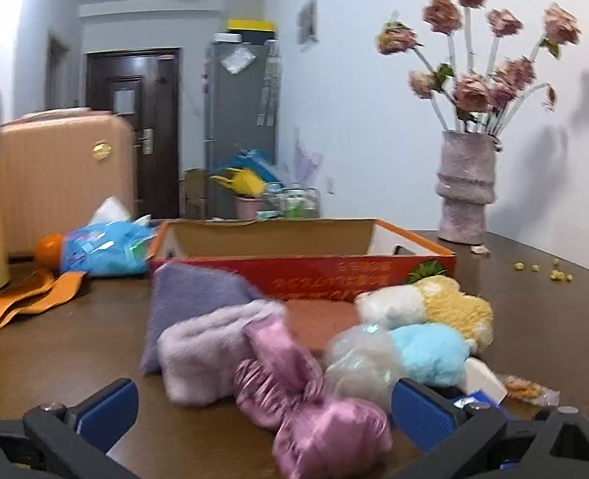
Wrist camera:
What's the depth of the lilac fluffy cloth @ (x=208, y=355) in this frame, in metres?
0.259 metres

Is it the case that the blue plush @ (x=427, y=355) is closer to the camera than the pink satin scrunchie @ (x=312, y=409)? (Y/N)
N

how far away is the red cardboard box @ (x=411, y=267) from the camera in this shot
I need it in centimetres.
41.8 centimetres

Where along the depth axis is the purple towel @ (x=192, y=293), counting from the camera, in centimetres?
29.5 centimetres

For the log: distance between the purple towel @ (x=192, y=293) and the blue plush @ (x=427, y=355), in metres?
0.179 metres

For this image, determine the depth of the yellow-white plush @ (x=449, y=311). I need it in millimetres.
350 millimetres

